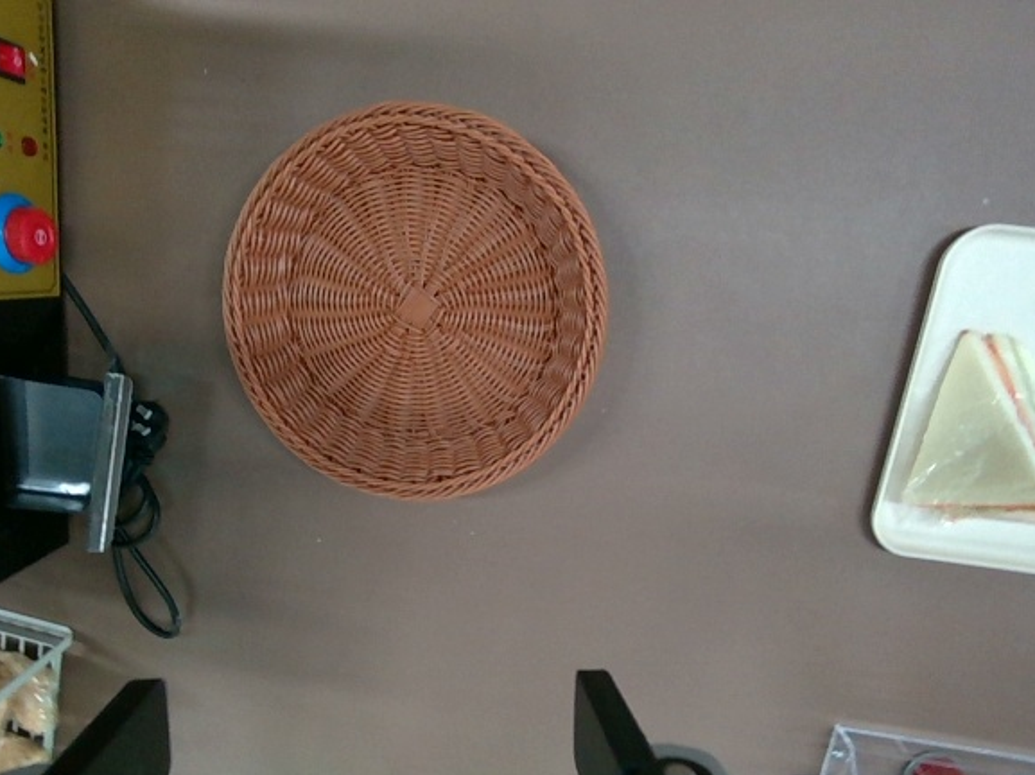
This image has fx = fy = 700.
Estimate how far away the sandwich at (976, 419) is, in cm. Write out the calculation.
Physical size ≈ 14.3 cm
Opposite edges: (972, 508), (980, 332)
Size in pixels = √((980 - 972)² + (508 - 332)²) = 176 px
Depth = focal length · physical size / size in pixels = 700 · 14.3 / 176 = 56.9 cm
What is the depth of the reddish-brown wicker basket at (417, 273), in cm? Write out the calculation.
Physical size ≈ 29.0 cm
Opposite edges: (415, 103), (415, 497)
Size in pixels = 497 - 103 = 394 px
Depth = focal length · physical size / size in pixels = 700 · 29.0 / 394 = 51.5 cm
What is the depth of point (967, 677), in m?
0.61
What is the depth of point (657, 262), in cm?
54.7
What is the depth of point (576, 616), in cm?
62.9
